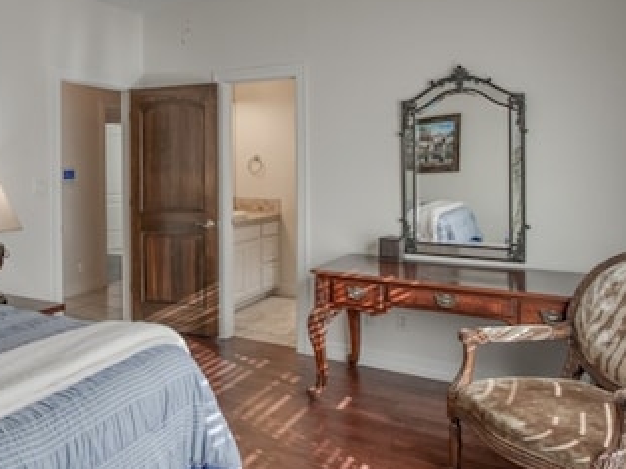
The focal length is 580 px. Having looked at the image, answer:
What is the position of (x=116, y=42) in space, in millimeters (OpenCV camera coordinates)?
(-1596, -1560, 4421)

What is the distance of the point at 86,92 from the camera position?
18.6ft

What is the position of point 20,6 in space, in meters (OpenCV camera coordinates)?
(-1.97, -1.54, 3.52)

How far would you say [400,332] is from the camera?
418 cm

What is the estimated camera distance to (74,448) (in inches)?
61.1

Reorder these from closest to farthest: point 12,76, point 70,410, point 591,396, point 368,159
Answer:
point 70,410
point 591,396
point 12,76
point 368,159

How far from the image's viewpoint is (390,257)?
4049 millimetres

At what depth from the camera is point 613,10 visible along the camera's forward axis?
354cm

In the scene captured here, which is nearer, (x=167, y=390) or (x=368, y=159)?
(x=167, y=390)

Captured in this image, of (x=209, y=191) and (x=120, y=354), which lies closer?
(x=120, y=354)

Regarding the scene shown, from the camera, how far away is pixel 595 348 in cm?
294

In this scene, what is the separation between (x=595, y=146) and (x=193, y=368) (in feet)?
8.87

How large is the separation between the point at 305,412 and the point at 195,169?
2077 mm

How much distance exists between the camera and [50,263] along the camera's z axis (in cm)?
392

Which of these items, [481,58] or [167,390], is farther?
[481,58]

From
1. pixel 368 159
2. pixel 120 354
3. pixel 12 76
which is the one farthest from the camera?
pixel 368 159

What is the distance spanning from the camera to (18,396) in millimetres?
1511

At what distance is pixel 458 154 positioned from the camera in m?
3.92

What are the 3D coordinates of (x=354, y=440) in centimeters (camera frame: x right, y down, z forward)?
(17, 102, 318)

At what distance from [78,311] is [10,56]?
259 centimetres

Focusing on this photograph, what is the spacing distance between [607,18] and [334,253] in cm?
213

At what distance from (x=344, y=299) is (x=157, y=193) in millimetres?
1936

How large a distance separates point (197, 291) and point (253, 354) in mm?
701
